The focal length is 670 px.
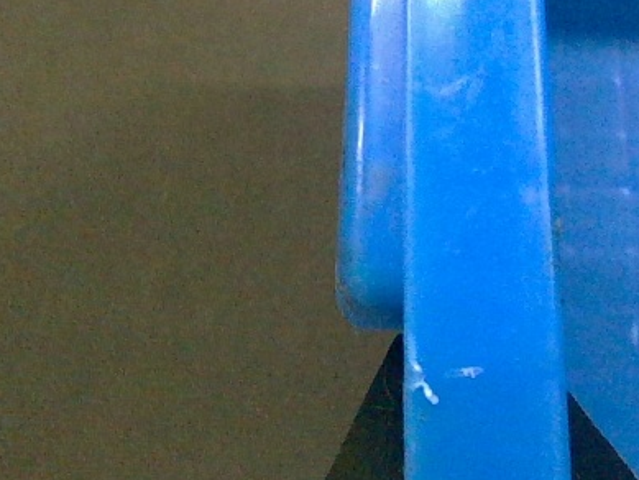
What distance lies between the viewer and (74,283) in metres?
0.356

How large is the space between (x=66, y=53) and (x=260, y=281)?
0.687 feet

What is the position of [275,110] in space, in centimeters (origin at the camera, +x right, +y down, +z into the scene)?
(-2.5, -7.7, 39.7)

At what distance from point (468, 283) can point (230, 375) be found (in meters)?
0.276

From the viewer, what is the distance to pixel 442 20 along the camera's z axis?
0.071m

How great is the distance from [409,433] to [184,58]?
15.49 inches

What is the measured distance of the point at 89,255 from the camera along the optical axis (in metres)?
0.363

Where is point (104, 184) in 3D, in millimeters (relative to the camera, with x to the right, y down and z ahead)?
(-117, -31, 383)

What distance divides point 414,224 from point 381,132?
0.016 meters

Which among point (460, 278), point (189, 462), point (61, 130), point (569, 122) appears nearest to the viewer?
point (460, 278)

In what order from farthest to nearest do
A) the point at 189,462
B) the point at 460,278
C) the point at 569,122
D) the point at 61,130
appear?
1. the point at 61,130
2. the point at 189,462
3. the point at 569,122
4. the point at 460,278

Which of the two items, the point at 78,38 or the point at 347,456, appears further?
the point at 78,38

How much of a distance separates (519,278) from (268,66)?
37.3 centimetres

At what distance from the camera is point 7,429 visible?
1.069 ft

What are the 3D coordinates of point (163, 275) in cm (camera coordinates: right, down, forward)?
(-7.9, 1.8, 35.4)

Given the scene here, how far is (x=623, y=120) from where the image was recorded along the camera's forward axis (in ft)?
0.752

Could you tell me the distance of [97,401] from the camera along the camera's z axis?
1.076ft

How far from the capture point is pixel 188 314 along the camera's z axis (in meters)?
0.343

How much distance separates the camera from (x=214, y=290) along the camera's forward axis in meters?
0.347

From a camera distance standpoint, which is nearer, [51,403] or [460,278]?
[460,278]

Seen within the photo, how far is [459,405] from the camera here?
0.207 feet

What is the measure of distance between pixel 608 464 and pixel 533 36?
1.88 inches

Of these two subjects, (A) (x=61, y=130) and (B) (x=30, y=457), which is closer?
(B) (x=30, y=457)
